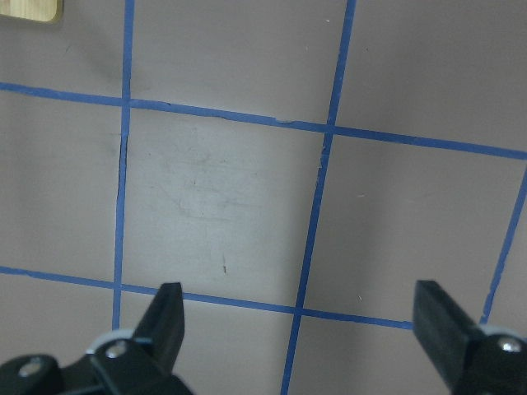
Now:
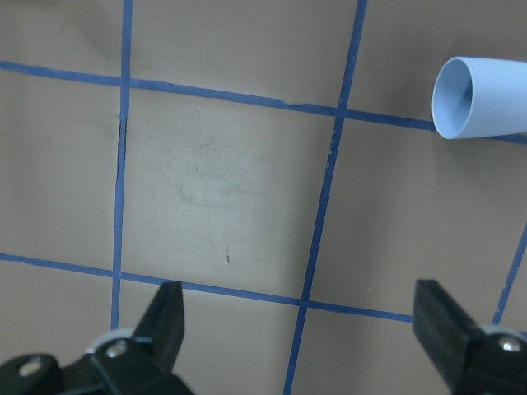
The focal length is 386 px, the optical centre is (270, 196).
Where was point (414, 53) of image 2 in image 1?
[397, 73]
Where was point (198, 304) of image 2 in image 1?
[196, 314]
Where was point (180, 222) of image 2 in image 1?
[179, 234]
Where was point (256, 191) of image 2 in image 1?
[251, 204]
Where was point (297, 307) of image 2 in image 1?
[292, 315]
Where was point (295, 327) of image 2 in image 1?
[290, 334]
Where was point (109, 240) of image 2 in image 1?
[110, 253]
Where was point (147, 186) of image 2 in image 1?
[147, 200]
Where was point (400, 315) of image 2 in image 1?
[391, 321]
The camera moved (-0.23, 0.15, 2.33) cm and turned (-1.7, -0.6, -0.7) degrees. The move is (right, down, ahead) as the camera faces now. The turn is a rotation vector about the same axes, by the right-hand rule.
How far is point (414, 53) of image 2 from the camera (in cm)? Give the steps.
In image 1: (397, 73)
Lens distortion: small
Without the rotation = (397, 73) rotated by (1.7, 0.6, 0.7) degrees = (404, 61)
Shift in x = 404 - 414 = -10 px
Pixels from centre = 404 - 270 = 134 px
Depth = (focal length × move right - pixels from centre × move ahead) / shift = (386 × (-0.23) - 134 × 2.33) / (-10) = (-88.78 - 312.22) / (-10) = -401 / (-10) = 40.1 cm
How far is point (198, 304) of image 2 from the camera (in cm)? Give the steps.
In image 1: (196, 314)
Lens distortion: small
Without the rotation = (196, 314) rotated by (1.7, 0.6, 0.7) degrees = (199, 300)
Shift in y = 300 - 304 = -4 px, too small to triangulate
Depth ≈ 49.5 cm
